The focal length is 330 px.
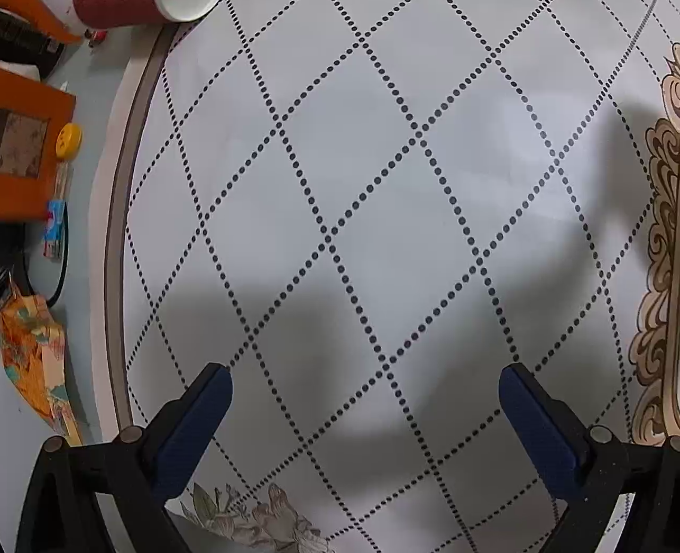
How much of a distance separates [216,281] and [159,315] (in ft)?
0.155

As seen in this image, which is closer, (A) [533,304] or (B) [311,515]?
(A) [533,304]

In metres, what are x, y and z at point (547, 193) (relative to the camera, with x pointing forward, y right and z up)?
(0.121, 0.093, 0.037)

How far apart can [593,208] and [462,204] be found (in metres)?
0.068

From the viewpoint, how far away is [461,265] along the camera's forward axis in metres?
0.132

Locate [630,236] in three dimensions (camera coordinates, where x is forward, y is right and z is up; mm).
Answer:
(112, 143, 19)

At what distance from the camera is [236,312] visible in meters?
0.155

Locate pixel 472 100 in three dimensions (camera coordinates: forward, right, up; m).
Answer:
(0.125, 0.060, 0.081)

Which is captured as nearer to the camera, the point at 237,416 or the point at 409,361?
the point at 409,361

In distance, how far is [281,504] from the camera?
16.1 cm

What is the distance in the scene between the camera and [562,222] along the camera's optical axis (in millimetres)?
121

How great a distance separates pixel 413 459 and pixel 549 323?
0.307 feet

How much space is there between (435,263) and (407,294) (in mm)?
18

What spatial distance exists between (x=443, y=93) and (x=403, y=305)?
0.100 metres

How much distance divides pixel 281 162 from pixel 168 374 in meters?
0.137

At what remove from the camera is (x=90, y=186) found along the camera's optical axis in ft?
0.601

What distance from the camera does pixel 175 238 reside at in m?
0.161

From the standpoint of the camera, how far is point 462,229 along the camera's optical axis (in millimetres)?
131

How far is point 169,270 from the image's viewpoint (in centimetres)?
16.3

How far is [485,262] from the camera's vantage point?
0.130m

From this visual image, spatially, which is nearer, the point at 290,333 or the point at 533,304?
the point at 533,304
